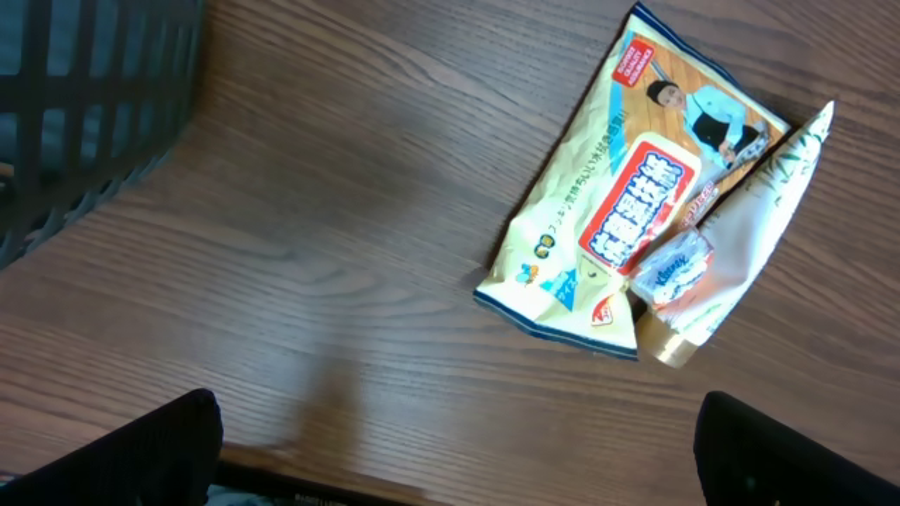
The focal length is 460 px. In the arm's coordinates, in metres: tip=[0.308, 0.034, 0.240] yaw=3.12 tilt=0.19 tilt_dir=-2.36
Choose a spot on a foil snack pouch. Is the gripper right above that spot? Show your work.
Foil snack pouch: at (670, 135)
Where the gripper would land: (406, 192)
Error right in the picture ≈ 0.186 m
Error up in the picture ≈ 0.043 m
Picture right, in the arm's axes = (cos(yaw), sin(yaw)) = (cos(3.12), sin(3.12)) = (-1.000, 0.022)
Picture up, in the arm's axes = (-sin(yaw), cos(yaw)) = (-0.022, -1.000)
Move = error right · picture right + error up · picture up = 0.186 · (-1.000, 0.022) + 0.043 · (-0.022, -1.000) = (-0.187, -0.039) m
New position = tip + move = (0.308, 0.034) + (-0.187, -0.039) = (0.121, -0.005) m
Length of the move = √((-0.187)² + (-0.039)²) = 0.191 m
Lined up (within 0.02 m)? 0.191 ≥ 0.02, so no
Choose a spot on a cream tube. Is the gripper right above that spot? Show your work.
Cream tube: at (741, 229)
Where the gripper would land: (406, 192)
Error right in the picture ≈ 0.243 m
Error up in the picture ≈ -0.023 m
Picture right, in the arm's axes = (cos(yaw), sin(yaw)) = (cos(3.12), sin(3.12)) = (-1.000, 0.022)
Picture up, in the arm's axes = (-sin(yaw), cos(yaw)) = (-0.022, -1.000)
Move = error right · picture right + error up · picture up = 0.243 · (-1.000, 0.022) + (-0.023) · (-0.022, -1.000) = (-0.242, 0.028) m
New position = tip + move = (0.308, 0.034) + (-0.242, 0.028) = (0.066, 0.062) m
Length of the move = √((-0.242)² + 0.028²) = 0.244 m
Lined up (within 0.02 m)? 0.244 ≥ 0.02, so no
